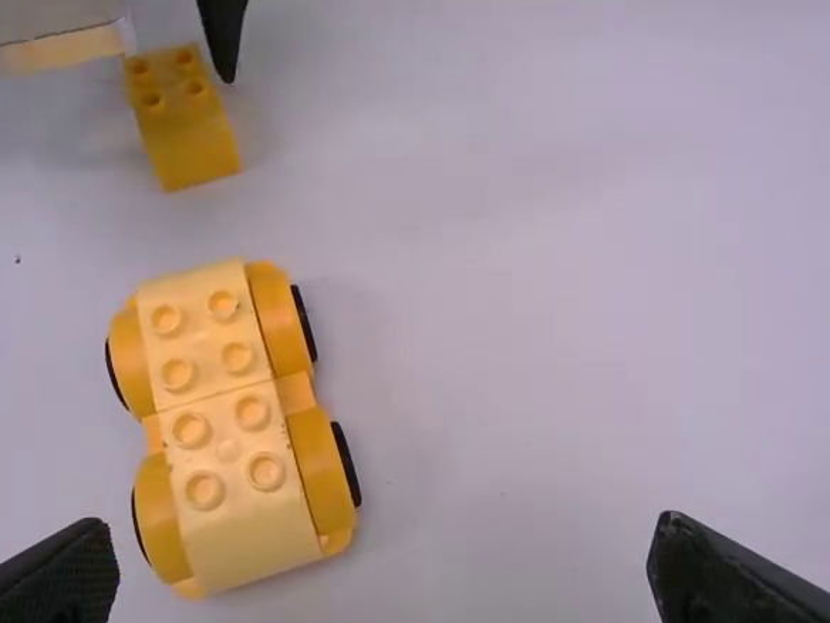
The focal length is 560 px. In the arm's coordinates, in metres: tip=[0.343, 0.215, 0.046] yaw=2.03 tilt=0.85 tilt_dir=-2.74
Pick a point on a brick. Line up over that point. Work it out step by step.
Brick: pixel (184, 123)
Spot straight below the gripper: (365, 560)
Offset right in the image ≈ -0.068 m
Offset up in the image ≈ 0.150 m
Image right, in the arm's axes = (cos(yaw), sin(yaw)) = (cos(2.03), sin(2.03)) = (-0.443, 0.896)
Image up, in the arm's axes = (-sin(yaw), cos(yaw)) = (-0.896, -0.443)
Move = offset right × image right + offset up × image up = -0.068 × (-0.443, 0.896) + 0.150 × (-0.896, -0.443) = (-0.104, -0.127) m
Target = tip + move = (0.343, 0.215) + (-0.104, -0.127) = (0.239, 0.088) m
Distance to move = √((-0.104)² + (-0.127)²) = 0.164 m
Already lined up (within 0.02 m)? 0.164 ≥ 0.02, so no
